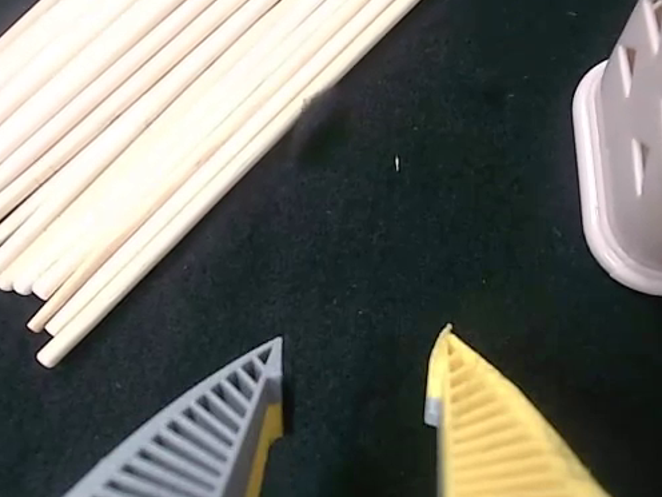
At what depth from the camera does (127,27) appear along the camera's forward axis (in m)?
0.199

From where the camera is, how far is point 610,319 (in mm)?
157

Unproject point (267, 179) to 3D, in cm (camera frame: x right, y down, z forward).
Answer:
(-1.9, -2.0, 17.8)

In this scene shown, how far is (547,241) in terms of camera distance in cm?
16.6

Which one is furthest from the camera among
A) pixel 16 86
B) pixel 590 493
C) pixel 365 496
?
pixel 16 86

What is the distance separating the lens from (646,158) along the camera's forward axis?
0.138m

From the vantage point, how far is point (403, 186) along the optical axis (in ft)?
0.573

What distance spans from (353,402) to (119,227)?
0.083m

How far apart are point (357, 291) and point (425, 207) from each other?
31 millimetres

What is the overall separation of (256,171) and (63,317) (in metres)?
0.068

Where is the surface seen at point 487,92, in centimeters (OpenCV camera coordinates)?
(4.7, -4.6, 18.3)

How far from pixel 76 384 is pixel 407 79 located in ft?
0.426

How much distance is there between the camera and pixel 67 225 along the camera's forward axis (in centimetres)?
17.6

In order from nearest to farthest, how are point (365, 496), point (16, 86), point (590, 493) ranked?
point (590, 493) < point (365, 496) < point (16, 86)

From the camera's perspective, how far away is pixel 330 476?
149 mm

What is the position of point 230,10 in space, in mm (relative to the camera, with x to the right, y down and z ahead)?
(-33, -77, 198)

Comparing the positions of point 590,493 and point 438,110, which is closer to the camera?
point 590,493

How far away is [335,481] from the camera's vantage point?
148 mm

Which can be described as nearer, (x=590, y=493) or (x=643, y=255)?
(x=590, y=493)

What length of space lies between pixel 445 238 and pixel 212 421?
0.289 ft

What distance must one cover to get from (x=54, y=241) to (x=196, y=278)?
0.044 m

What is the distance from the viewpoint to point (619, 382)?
0.499 feet
